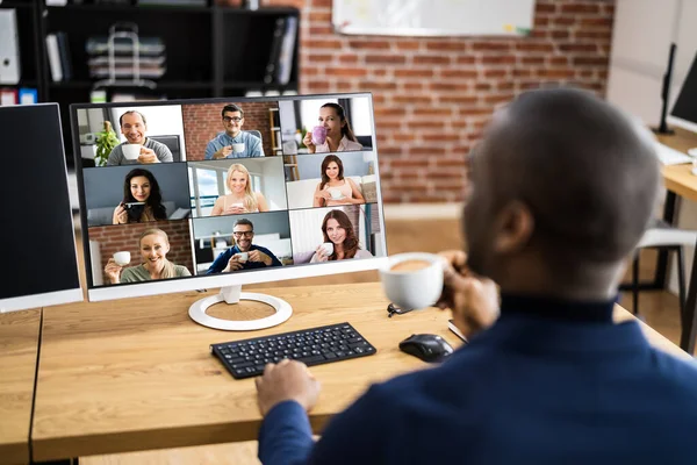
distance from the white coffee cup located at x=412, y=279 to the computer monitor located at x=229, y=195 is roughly thirty-eight centimetres
